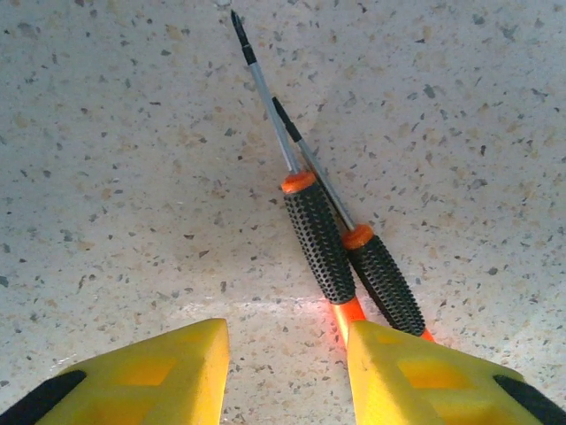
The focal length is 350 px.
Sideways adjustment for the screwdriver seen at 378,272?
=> right 3.0 centimetres
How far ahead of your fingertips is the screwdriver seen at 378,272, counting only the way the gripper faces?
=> approx. 2.6 centimetres
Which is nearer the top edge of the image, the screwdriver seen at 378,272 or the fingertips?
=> the screwdriver seen at 378,272
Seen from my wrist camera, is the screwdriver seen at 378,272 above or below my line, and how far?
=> up 0.3 centimetres
